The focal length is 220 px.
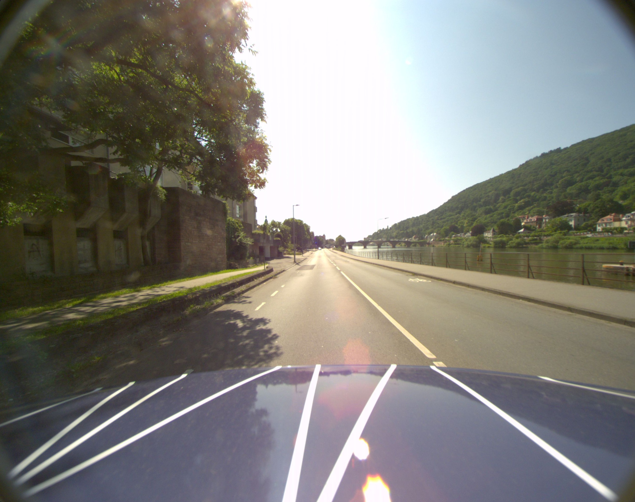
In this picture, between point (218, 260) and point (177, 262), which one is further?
point (218, 260)

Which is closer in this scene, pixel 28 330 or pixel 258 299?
pixel 28 330

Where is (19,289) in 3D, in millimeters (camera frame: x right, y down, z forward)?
(-7728, 931, 5757)

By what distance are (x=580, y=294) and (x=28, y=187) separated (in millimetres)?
14330

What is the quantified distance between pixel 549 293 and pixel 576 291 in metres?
0.89

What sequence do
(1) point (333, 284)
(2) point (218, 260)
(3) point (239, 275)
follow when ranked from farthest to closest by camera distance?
(2) point (218, 260)
(3) point (239, 275)
(1) point (333, 284)

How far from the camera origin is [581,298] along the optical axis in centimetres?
643

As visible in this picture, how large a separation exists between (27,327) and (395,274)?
15.4 m

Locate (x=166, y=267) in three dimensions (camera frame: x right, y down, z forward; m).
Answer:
(-7.67, 0.72, 11.24)

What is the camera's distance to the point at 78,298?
7126mm

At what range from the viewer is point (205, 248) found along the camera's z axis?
592 inches

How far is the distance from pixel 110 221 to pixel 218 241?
7808mm

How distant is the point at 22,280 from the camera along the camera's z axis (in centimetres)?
622

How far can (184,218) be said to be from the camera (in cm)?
1278

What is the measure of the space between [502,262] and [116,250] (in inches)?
689

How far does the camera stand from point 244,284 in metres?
10.4

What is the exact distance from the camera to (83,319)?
5.01m

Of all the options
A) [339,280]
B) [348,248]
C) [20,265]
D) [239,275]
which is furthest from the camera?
[348,248]

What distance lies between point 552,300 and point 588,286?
7.39 ft

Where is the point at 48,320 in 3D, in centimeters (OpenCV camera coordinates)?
(-602, 149, 497)

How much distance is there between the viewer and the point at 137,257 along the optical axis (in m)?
10.6

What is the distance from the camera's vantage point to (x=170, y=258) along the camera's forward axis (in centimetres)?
1238

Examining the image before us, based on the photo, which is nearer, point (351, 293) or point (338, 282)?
point (351, 293)
